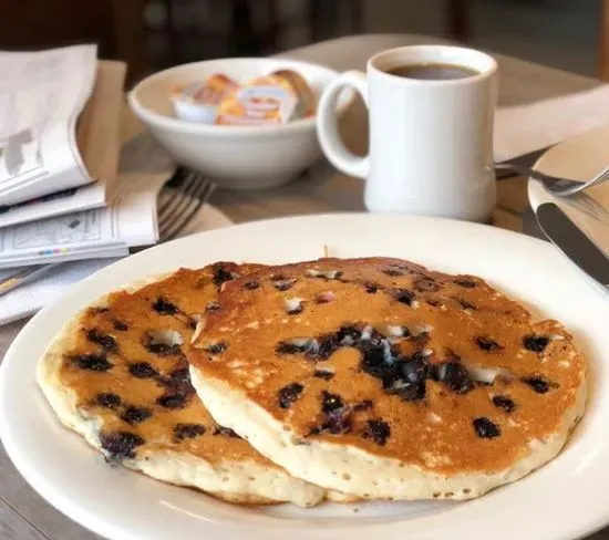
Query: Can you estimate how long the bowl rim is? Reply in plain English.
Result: End to end, the bowl rim spans about 133 millimeters.
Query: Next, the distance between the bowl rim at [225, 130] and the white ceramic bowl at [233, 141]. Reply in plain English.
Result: The distance separating the bowl rim at [225, 130] and the white ceramic bowl at [233, 141] is roughly 9 millimeters.
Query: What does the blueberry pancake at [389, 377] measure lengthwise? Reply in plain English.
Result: The estimated length of the blueberry pancake at [389, 377] is 175 millimeters.
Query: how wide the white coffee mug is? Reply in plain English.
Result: To grasp the white coffee mug, the gripper must open about 95 millimeters.
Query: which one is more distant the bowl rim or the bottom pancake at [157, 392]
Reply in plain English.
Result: Between the bowl rim and the bottom pancake at [157, 392], the one lying at greater depth is the bowl rim.
